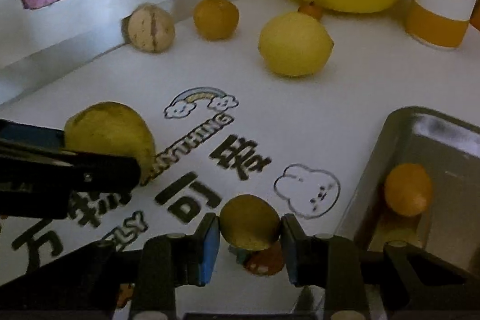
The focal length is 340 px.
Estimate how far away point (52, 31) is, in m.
0.254
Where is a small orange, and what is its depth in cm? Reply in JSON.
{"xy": [407, 185], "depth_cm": 17.8}
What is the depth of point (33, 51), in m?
0.248
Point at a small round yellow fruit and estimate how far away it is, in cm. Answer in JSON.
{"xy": [294, 43], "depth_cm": 26.1}
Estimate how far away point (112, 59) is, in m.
0.313
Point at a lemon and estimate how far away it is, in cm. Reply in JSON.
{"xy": [107, 129], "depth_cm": 16.5}
